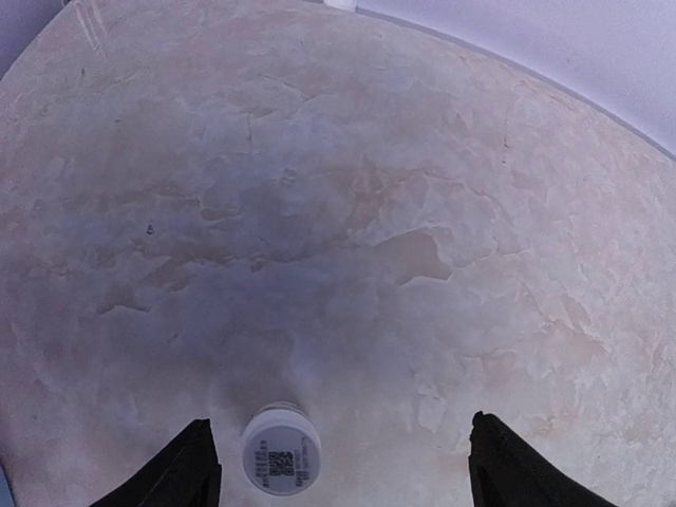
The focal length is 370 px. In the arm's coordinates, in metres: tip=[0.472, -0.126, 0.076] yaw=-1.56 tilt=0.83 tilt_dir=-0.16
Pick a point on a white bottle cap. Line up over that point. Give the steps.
White bottle cap: at (280, 437)
Spot straight below the gripper: (317, 420)
Error right in the picture ≈ -0.017 m
Error up in the picture ≈ -0.002 m
Picture right, in the arm's axes = (cos(yaw), sin(yaw)) = (cos(-1.56), sin(-1.56)) = (0.011, -1.000)
Picture up, in the arm's axes = (-sin(yaw), cos(yaw)) = (1.000, 0.011)
Move = error right × picture right + error up × picture up = -0.017 × (0.011, -1.000) + (-0.002) × (1.000, 0.011) = (-0.002, 0.017) m
Goal = tip + move = (0.472, -0.126) + (-0.002, 0.017) = (0.470, -0.109) m
Length of the move = √((-0.002)² + 0.017²) = 0.017 m
Lined up before the move (within 0.02 m)? 0.017 < 0.02, so yes
